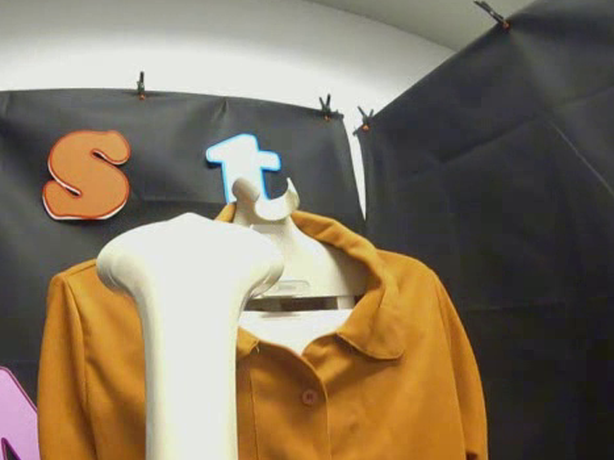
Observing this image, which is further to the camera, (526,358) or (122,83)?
(122,83)

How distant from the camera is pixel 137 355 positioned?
1.002ft

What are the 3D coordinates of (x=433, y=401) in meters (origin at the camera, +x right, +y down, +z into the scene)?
(0.136, 0.185, 0.387)

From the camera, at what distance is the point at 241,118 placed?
1.204 meters

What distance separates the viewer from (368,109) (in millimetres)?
1495

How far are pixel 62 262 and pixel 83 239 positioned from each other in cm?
7.4

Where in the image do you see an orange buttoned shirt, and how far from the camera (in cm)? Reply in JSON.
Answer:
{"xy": [370, 406], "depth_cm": 35.8}

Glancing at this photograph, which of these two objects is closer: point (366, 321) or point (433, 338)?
point (366, 321)

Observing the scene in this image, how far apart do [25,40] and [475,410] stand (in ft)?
5.058

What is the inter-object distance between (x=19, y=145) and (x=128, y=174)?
283 mm

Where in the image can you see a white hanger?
(293, 249)

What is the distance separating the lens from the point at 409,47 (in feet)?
7.364

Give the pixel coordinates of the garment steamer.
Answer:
(188, 406)

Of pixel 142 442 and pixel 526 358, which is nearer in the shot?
pixel 142 442

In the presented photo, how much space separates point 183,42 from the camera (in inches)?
52.95

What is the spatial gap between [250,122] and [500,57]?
2.387 feet

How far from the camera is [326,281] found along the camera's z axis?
413 millimetres

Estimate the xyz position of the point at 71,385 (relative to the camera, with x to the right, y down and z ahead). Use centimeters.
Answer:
(-18.1, 13.8, 27.8)

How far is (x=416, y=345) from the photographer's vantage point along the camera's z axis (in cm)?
40.6

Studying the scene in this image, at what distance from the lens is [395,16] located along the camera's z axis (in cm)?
222.5
